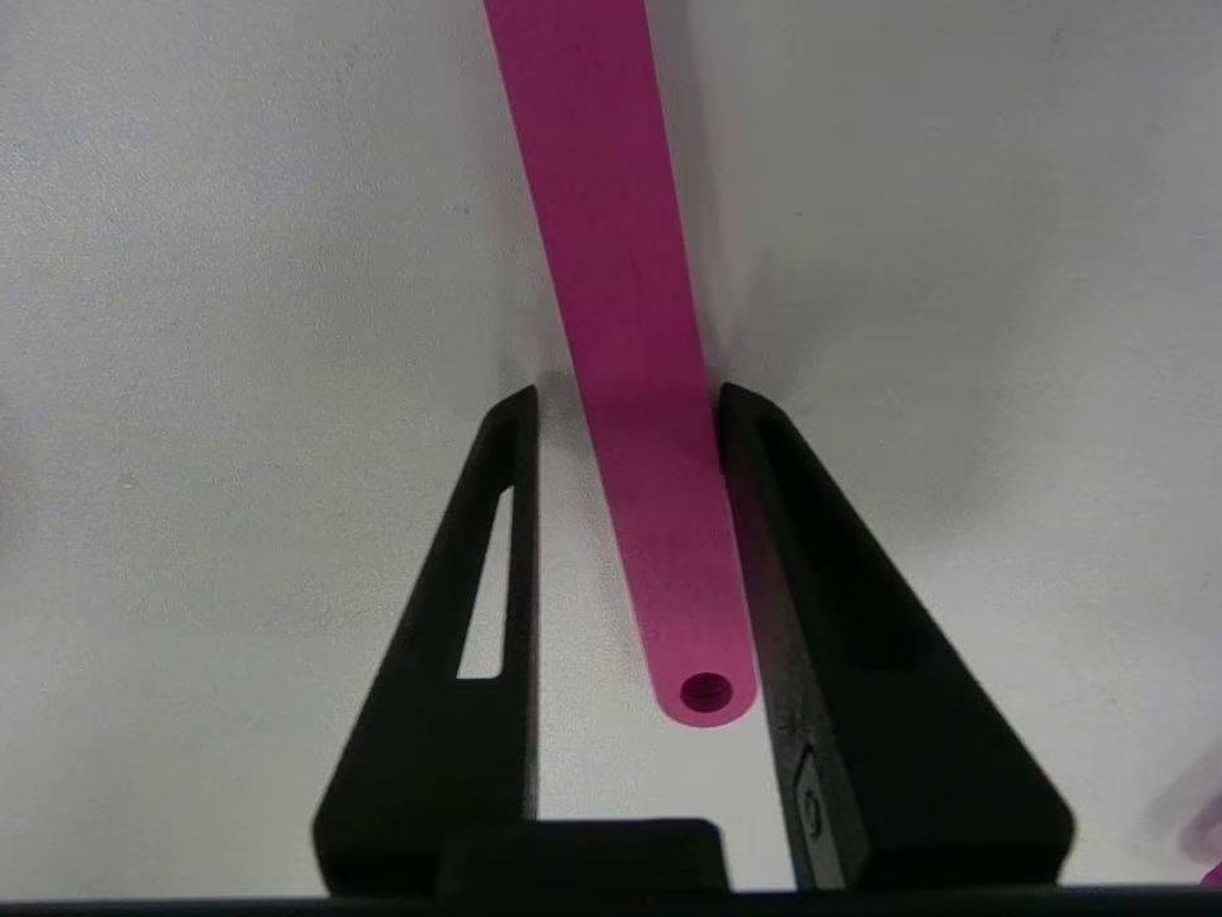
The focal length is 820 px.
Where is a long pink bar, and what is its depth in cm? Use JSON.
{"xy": [574, 42], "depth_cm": 9.4}
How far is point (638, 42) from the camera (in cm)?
9.4
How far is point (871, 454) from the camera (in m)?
0.127
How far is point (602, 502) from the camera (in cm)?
13.1
